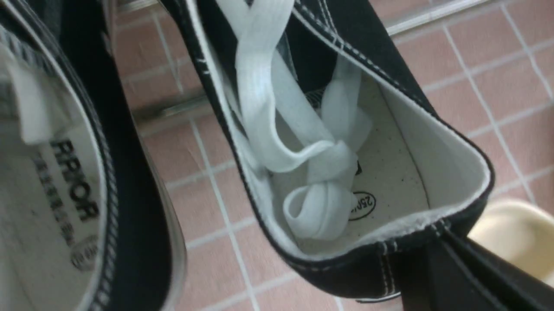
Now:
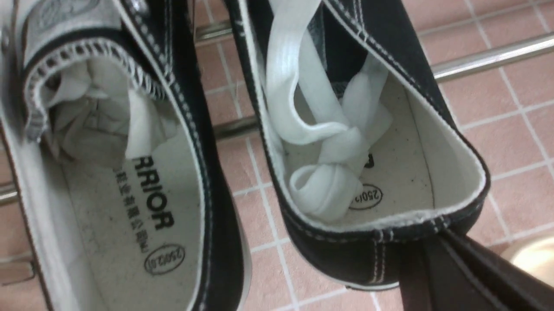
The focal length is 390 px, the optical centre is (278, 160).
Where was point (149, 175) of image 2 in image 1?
[70, 163]
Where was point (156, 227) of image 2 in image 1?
[81, 218]
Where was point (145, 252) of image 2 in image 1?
[71, 245]
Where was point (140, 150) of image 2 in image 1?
[39, 134]
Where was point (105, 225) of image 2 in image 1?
[26, 220]
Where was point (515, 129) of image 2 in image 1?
[462, 94]
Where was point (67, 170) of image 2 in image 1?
out of view
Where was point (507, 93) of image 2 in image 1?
[452, 59]
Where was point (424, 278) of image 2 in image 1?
on the gripper
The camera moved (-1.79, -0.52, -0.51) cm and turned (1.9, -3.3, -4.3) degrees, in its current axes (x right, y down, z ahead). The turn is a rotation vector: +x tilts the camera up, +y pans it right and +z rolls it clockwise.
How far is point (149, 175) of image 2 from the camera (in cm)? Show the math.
Match in image 1: (70, 163)
Lens distortion: small
With the camera's turn undone = (70, 163) rotated by (-1.9, 3.3, 4.3) degrees = (98, 161)
Shift in x = 98 - 149 = -51 px
Pixels from centre = 98 - 278 = -180 px
Depth = (focal length * move right - pixels from centre * move ahead) / shift = (390 * (-1.79) - (-180) * (-0.51)) / (-51) = (-698.1 - 91.8) / (-51) = -789.9 / (-51) = 15.5 cm
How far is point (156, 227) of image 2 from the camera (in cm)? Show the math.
Match in image 1: (81, 218)
Lens distortion: small
With the camera's turn undone = (81, 218) rotated by (-1.9, 3.3, 4.3) degrees = (103, 216)
Shift in x = 103 - 156 = -53 px
Pixels from centre = 103 - 278 = -175 px
Depth = (focal length * move right - pixels from centre * move ahead) / shift = (390 * (-1.79) - (-175) * (-0.51)) / (-53) = (-698.1 - 89.25) / (-53) = -787.35 / (-53) = 14.9 cm
